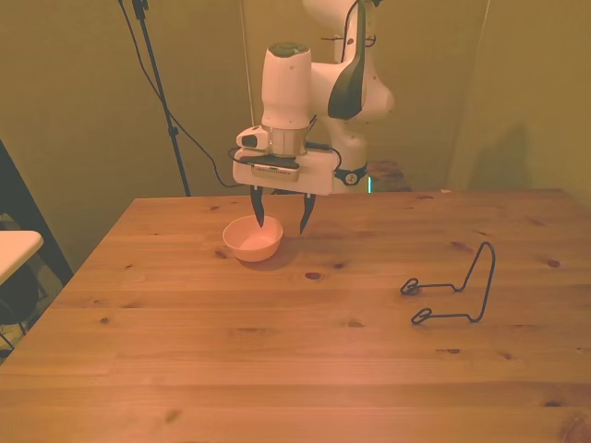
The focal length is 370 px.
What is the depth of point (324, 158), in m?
0.664
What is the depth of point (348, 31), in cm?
70.5
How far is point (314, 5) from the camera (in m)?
0.742
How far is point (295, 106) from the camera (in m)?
0.614
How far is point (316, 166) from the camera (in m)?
0.676
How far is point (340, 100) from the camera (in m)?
0.657
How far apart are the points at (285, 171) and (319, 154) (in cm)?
7.2
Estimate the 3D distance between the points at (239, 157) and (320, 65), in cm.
22.6
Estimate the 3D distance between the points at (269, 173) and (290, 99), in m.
0.152
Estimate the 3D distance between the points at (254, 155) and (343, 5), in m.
0.342
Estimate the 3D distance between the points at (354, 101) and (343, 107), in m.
0.021
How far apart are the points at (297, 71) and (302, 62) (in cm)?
1.7
